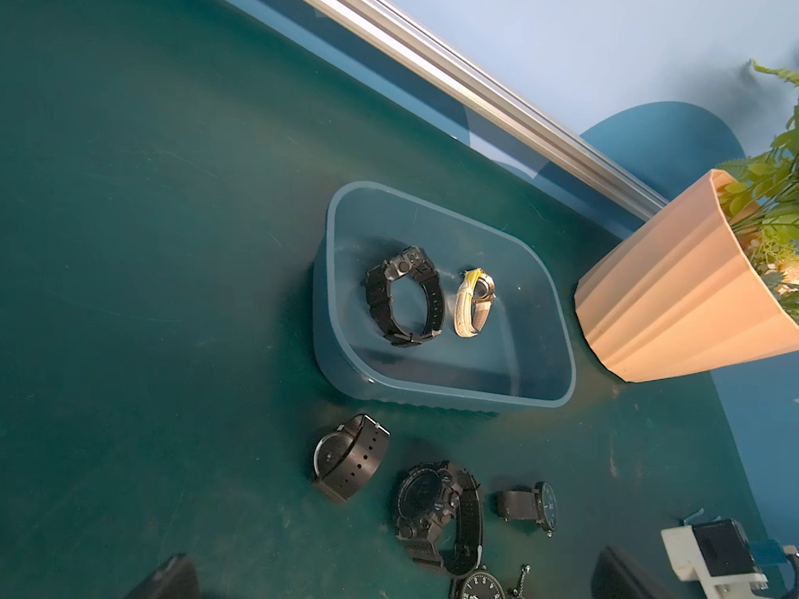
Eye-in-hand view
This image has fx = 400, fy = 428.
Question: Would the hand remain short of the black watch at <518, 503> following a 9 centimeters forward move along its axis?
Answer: yes

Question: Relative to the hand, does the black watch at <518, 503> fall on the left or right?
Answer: Right, no doubt.

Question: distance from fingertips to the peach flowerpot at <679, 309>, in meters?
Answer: That's about 0.427 meters.

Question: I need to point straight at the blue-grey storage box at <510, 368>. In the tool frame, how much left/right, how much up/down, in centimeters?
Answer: Move 11.4 centimeters right and 13.2 centimeters down.

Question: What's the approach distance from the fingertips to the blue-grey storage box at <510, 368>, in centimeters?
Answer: Approx. 27.1 centimeters.

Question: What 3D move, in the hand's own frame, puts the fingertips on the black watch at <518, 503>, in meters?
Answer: You'd move 0.099 meters right, 0.185 meters down and 0.163 meters forward.

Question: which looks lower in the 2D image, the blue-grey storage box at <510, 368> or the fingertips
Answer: In the 2D image, the fingertips appear lower than the blue-grey storage box at <510, 368>.

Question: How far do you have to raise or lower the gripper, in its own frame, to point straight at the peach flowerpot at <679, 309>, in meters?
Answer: Go 0.086 meters down.

